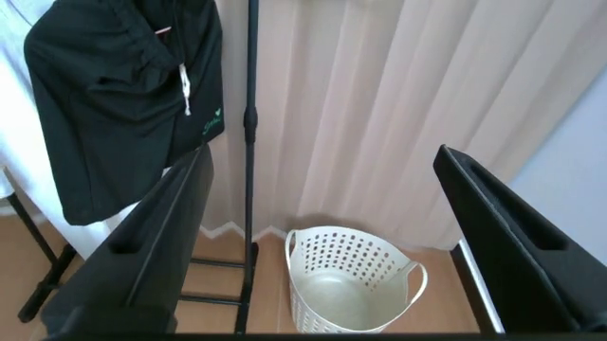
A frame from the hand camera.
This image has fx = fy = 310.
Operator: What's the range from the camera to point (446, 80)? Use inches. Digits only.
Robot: 35.3
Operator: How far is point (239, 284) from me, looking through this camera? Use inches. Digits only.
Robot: 49.9
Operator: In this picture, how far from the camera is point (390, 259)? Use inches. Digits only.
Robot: 45.1
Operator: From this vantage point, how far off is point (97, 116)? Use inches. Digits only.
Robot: 22.2
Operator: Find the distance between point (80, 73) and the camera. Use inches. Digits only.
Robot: 18.5
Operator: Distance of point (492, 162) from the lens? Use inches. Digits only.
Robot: 44.3
